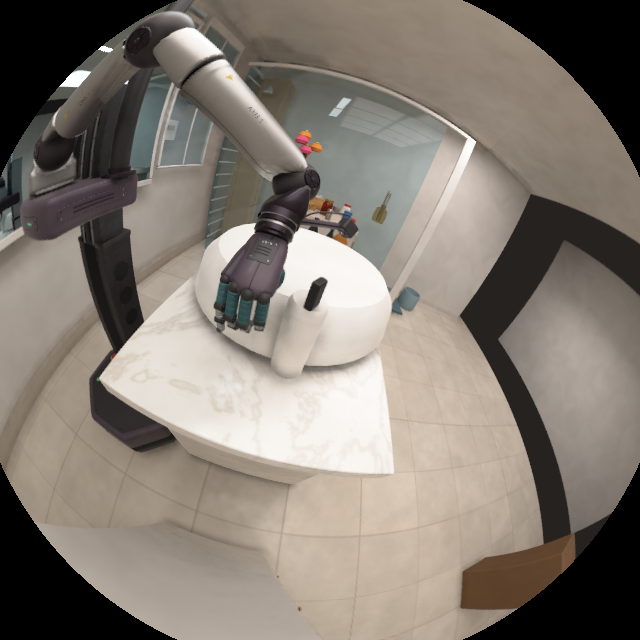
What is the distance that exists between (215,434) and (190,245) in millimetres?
2558

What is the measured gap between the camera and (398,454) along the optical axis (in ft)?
3.640

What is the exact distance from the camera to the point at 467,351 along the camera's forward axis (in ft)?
8.228

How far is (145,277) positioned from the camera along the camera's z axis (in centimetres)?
148.7

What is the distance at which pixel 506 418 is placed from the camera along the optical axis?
1.661m

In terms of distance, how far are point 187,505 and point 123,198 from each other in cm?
115.2

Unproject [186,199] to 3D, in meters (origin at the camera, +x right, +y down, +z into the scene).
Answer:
(-1.448, -1.307, 1.708)

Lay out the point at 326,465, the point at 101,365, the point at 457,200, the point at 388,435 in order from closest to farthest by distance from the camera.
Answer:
1. the point at 326,465
2. the point at 388,435
3. the point at 101,365
4. the point at 457,200

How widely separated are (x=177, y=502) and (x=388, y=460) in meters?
0.972

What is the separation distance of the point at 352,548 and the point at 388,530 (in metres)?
0.235

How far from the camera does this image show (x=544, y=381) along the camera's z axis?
2103 millimetres

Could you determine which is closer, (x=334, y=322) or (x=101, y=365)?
(x=334, y=322)

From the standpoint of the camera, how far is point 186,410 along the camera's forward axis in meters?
0.293

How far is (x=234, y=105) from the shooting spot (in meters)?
0.144

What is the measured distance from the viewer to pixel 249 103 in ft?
0.494

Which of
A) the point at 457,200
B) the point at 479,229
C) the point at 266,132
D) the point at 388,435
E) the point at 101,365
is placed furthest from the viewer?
the point at 479,229

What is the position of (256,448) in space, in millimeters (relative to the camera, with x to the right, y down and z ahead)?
(-105, 213, 294)

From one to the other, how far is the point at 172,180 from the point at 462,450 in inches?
137.98

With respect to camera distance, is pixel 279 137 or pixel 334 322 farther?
pixel 334 322

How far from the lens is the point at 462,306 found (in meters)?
3.119

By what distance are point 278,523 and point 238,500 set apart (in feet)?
0.709

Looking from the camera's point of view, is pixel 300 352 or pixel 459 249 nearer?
pixel 300 352

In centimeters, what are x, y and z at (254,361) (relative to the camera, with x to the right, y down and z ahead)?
(-14.0, 8.8, 43.0)
